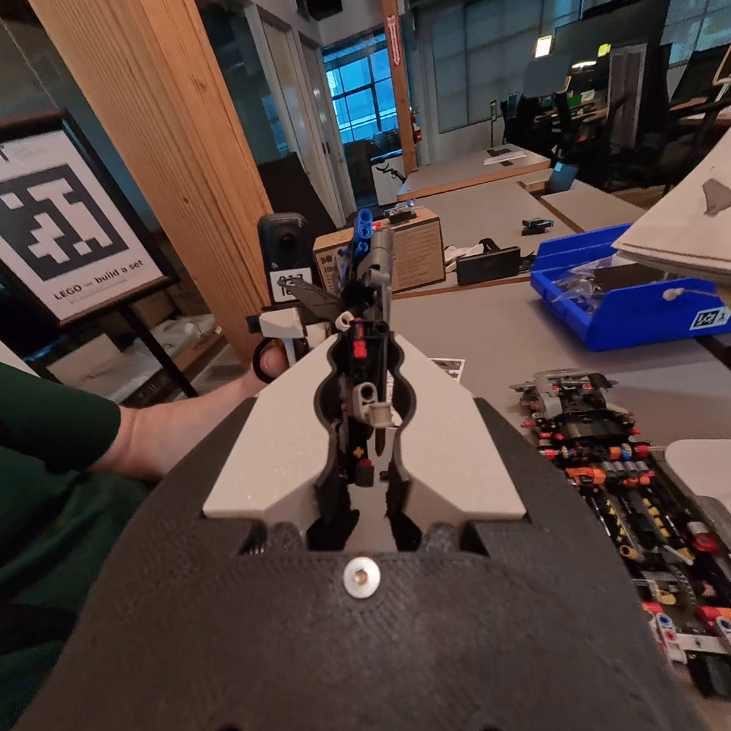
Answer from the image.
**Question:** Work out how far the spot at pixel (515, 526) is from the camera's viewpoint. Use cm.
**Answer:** 6.1 cm

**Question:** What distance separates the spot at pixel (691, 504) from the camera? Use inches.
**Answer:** 9.2 in

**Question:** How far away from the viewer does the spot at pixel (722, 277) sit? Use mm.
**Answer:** 220 mm

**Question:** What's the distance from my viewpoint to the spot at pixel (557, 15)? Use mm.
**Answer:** 4695 mm

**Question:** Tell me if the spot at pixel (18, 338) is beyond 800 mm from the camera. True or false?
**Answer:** True

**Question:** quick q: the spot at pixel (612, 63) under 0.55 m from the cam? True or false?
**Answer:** False

